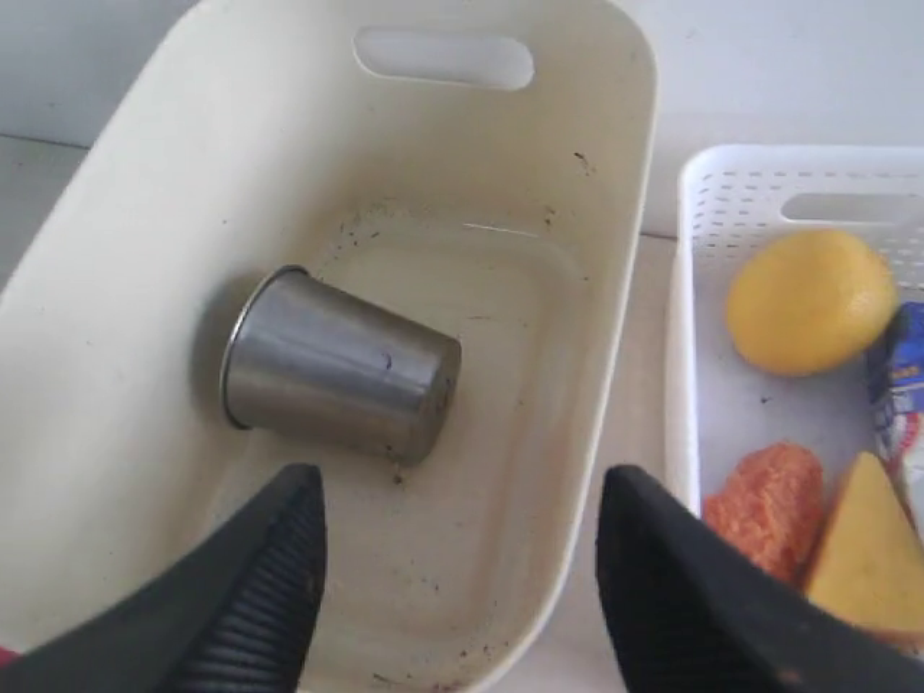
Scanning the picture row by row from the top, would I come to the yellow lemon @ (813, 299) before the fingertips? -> Yes.
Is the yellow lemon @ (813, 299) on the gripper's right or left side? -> Right.
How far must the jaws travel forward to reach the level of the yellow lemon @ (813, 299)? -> 6.4 inches.
